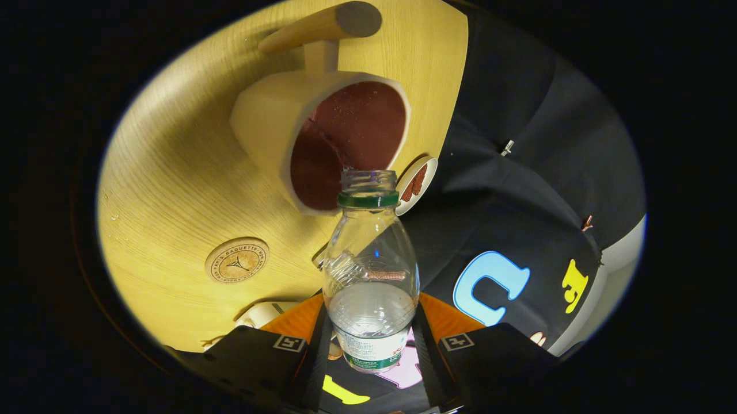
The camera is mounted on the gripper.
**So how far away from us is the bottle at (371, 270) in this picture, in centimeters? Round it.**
9 centimeters

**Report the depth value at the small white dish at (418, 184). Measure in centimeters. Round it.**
59 centimeters

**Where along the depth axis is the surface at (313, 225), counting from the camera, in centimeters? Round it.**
35 centimeters

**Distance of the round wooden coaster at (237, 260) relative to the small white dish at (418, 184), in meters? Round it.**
0.54 meters

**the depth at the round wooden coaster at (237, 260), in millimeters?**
223 millimeters

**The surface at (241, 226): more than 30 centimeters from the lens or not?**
No

